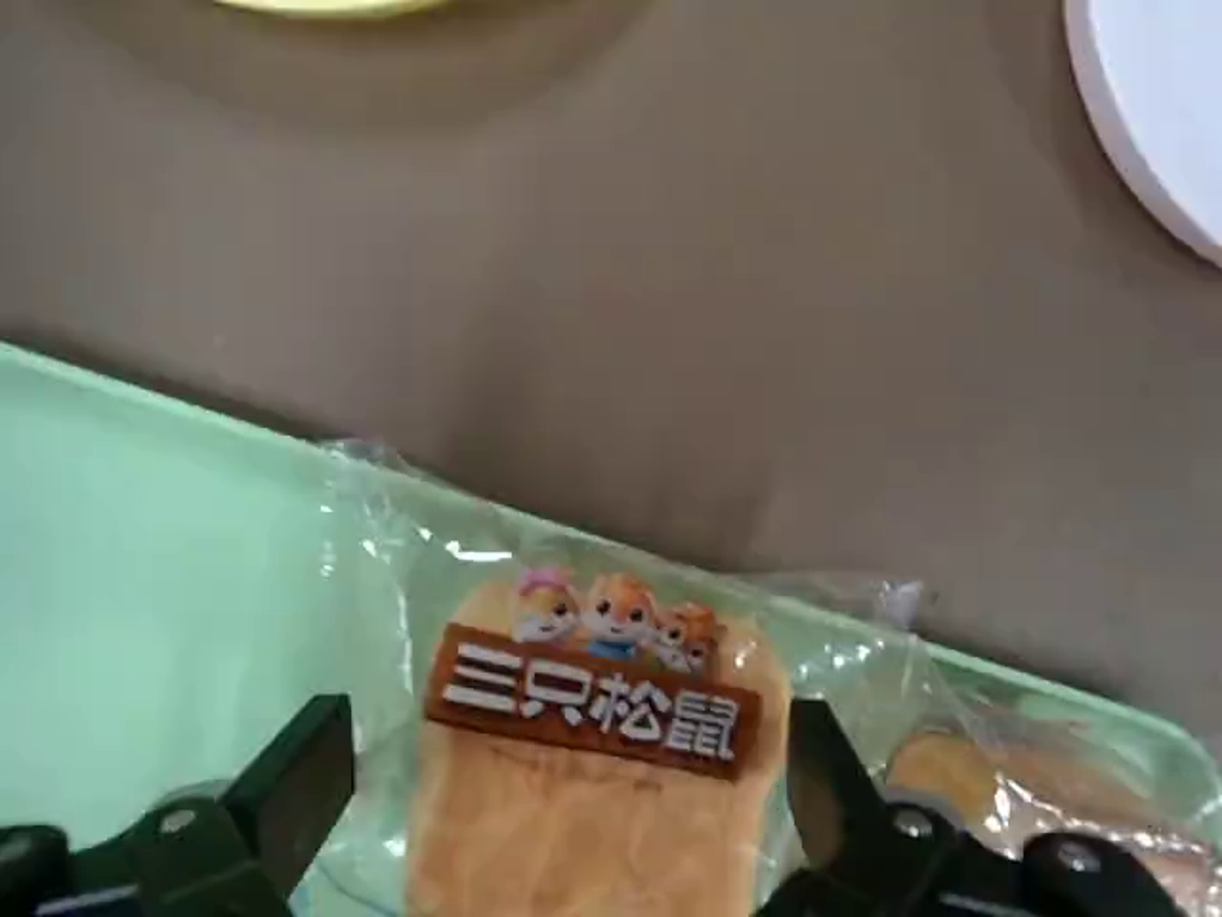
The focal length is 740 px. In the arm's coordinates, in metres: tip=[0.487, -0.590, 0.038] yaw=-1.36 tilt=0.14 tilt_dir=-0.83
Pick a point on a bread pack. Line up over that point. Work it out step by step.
Bread pack: at (594, 805)
Spot straight below the gripper: (575, 709)
Offset right in the image ≈ 0.003 m
Offset up in the image ≈ -0.017 m
Image right, in the arm's axes = (cos(yaw), sin(yaw)) = (cos(-1.36), sin(-1.36)) = (0.209, -0.978)
Image up, in the arm's axes = (-sin(yaw), cos(yaw)) = (0.978, 0.209)
Move = offset right · image right + offset up · image up = 0.003 · (0.209, -0.978) + (-0.017) · (0.978, 0.209) = (-0.016, -0.006) m
New position = tip + move = (0.487, -0.590) + (-0.016, -0.006) = (0.471, -0.596) m
Length of the move = √((-0.016)² + (-0.006)²) = 0.017 m
Lined up before the move (within 0.02 m)? 0.017 < 0.02, so yes
